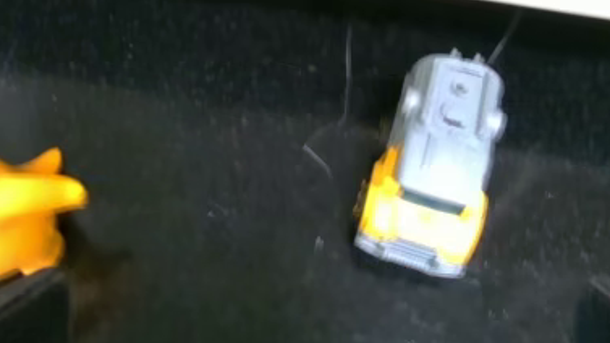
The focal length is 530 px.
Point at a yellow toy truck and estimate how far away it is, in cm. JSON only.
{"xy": [424, 204], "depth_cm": 25.1}
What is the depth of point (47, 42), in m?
0.36
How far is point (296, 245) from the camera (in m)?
0.29
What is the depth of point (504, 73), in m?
0.36
